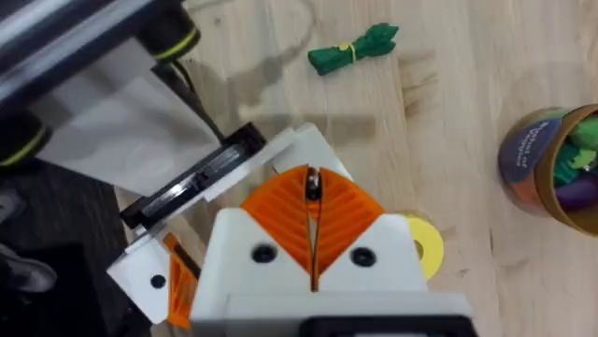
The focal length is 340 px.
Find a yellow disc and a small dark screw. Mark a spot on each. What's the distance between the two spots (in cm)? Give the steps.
Yellow disc: at (424, 233), depth ≈ 41.7 cm
Small dark screw: at (362, 254), depth ≈ 14.1 cm
Offset in the image plane ≈ 13.3 cm
Depth offset = 41.7 − 14.1 = 27.6 cm
Total distance = √(offset in the image plane² + depth offset²) = √(13.3² + 27.6²) = 30.6 cm
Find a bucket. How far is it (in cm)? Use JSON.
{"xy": [534, 139], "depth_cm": 36.3}
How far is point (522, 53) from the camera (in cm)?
41.4
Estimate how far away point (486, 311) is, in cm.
45.1
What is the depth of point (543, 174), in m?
0.340
